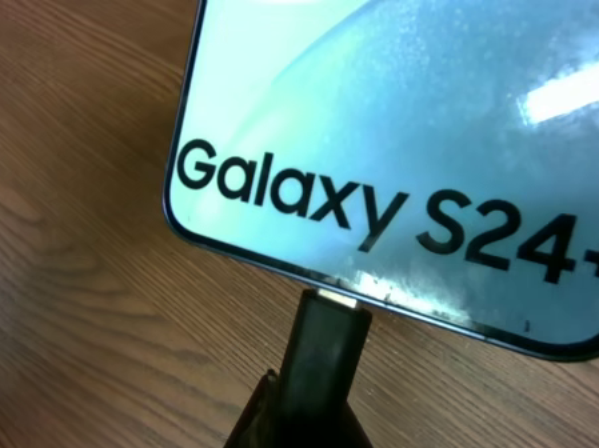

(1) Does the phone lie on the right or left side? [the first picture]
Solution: right
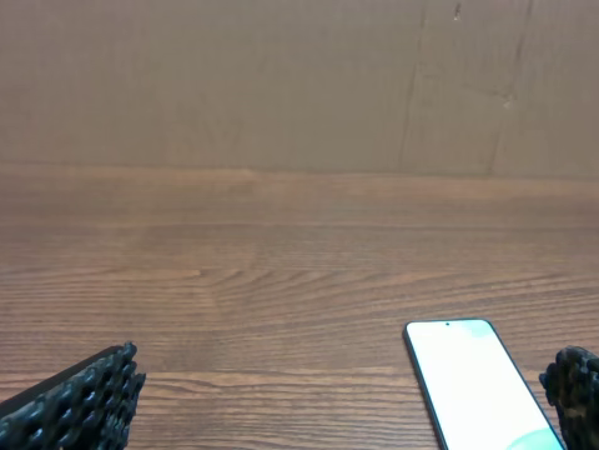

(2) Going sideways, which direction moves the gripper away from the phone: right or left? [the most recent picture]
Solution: left
